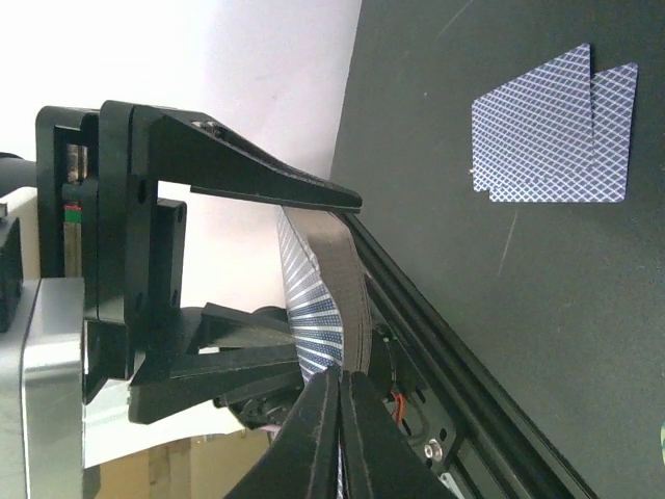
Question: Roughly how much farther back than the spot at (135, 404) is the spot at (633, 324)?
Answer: approximately 3.6 cm

